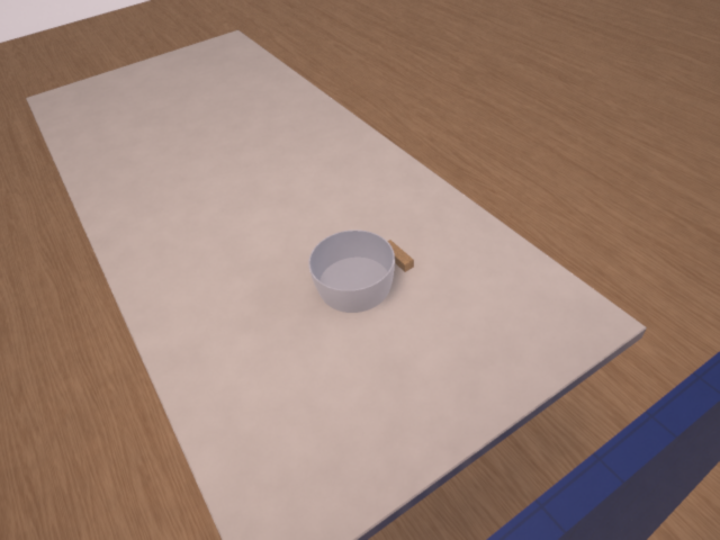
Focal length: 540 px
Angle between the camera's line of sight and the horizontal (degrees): 46 deg
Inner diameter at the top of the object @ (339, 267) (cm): 13.7 centimeters
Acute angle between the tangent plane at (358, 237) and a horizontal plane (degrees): 86 deg
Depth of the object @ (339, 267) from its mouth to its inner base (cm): 5.8 centimeters
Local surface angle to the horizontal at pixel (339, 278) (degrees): 0 deg
